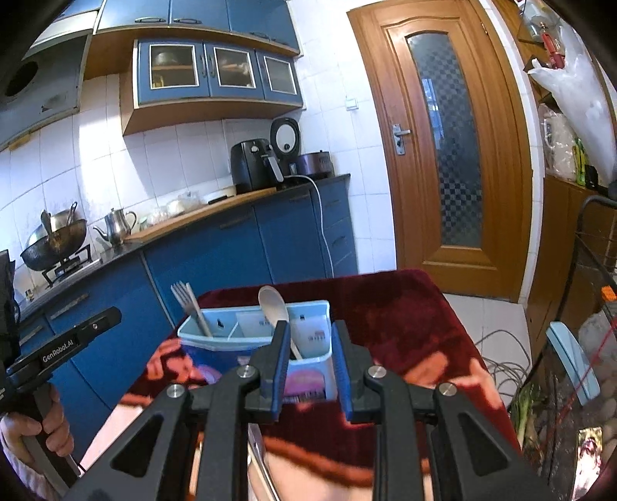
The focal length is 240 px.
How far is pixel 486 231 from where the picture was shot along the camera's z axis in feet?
3.402

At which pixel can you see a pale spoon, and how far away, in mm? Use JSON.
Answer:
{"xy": [272, 304], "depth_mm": 276}

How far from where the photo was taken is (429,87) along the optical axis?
862 mm

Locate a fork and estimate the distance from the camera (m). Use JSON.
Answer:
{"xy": [184, 296], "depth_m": 0.296}

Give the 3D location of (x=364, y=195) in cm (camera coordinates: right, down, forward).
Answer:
(35.3, -45.5, 141.8)

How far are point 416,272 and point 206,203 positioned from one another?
92.7 centimetres

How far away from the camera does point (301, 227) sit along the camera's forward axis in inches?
44.92

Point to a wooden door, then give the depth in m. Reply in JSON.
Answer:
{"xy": [447, 153], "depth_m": 0.997}

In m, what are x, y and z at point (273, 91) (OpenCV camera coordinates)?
(-0.212, -1.037, 1.101)

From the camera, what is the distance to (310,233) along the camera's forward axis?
1203mm

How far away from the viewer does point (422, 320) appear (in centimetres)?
35.2

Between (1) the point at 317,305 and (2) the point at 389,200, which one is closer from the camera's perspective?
(1) the point at 317,305

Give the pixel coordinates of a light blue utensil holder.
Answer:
(251,333)

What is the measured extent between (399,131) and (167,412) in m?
1.400

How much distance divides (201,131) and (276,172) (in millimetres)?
569

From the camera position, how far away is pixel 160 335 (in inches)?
24.81

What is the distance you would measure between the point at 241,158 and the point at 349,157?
0.675 meters

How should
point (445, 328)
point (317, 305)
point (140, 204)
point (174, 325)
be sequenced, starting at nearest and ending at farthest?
point (317, 305), point (445, 328), point (174, 325), point (140, 204)

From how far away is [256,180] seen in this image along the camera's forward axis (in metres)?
1.114

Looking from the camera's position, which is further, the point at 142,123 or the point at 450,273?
the point at 450,273

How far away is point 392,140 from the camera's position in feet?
3.721

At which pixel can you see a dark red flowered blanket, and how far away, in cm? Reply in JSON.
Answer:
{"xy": [390, 312], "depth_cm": 39.7}
